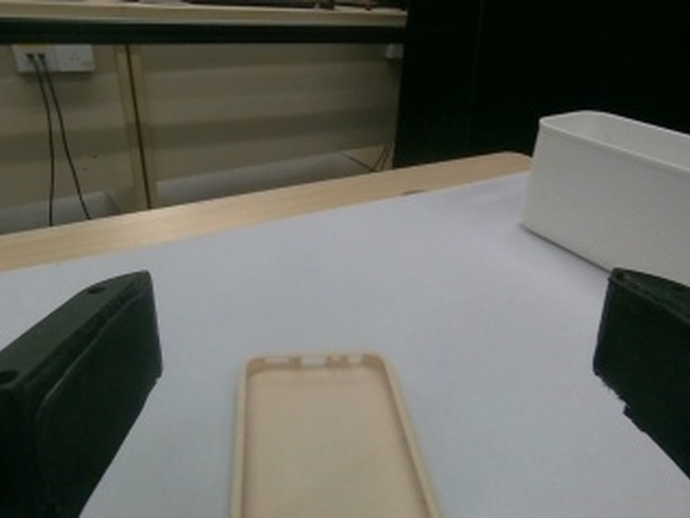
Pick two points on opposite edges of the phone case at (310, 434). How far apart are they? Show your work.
Actual size ≈ 8.3 cm
Edges: (236, 434), (412, 434)
Apparent size = 412 - 236 = 176 px
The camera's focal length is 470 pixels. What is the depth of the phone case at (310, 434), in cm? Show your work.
Depth = focal length × actual size / apparent size = 470 × 8.3 / 176 = 22.2 cm
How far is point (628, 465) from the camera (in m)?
0.220
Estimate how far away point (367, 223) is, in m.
0.404
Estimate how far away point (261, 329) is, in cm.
28.1
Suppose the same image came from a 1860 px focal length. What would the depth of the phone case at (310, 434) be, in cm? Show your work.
Depth = focal length × actual size / apparent size = 1860 × 8.3 / 176 = 87.7 cm
